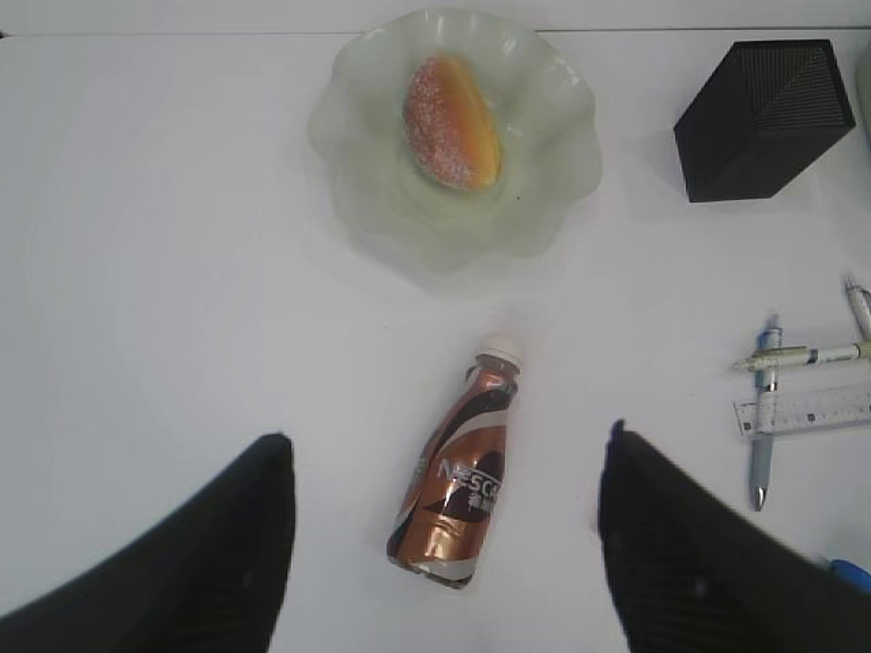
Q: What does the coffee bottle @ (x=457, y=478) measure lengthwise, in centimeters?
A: 15.3 cm.
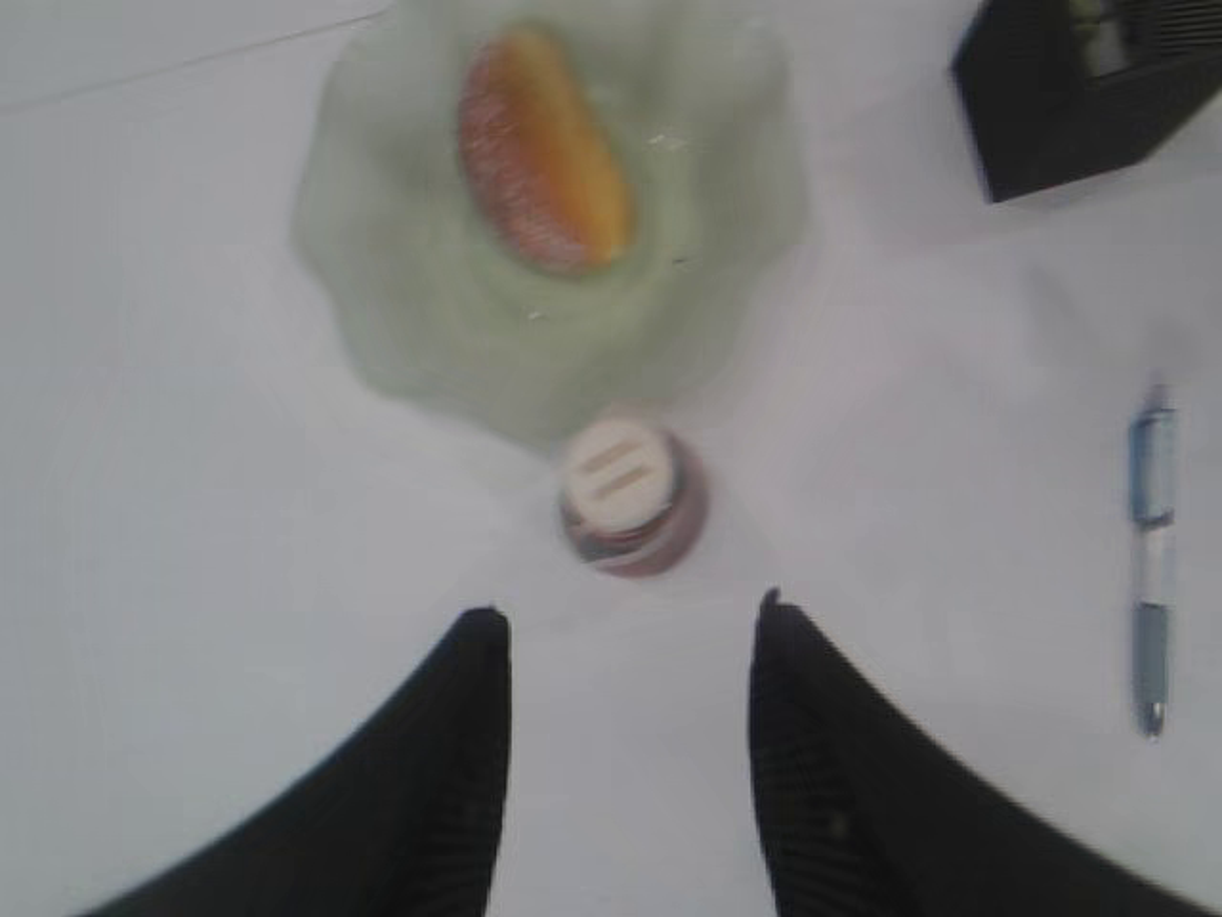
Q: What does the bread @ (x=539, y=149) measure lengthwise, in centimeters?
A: 10.8 cm.
